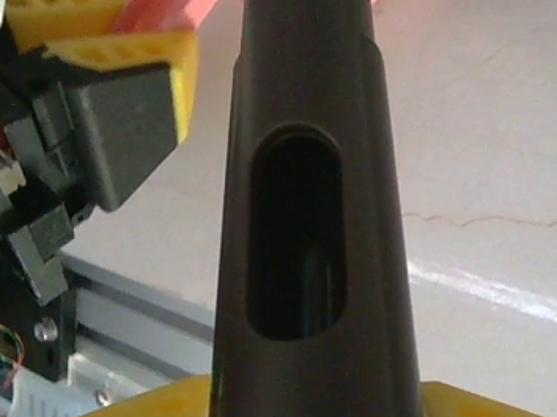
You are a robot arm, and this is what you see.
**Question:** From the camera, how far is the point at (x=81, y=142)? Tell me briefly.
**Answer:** Its depth is about 8 inches.

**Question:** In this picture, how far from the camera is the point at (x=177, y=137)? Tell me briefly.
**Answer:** Around 9 inches.

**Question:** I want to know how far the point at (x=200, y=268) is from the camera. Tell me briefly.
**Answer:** The point at (x=200, y=268) sits about 12 inches away.

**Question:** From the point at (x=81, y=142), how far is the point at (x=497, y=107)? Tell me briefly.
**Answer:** approx 6 inches

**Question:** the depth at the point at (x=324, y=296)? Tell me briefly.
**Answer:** Depth: 3 inches.

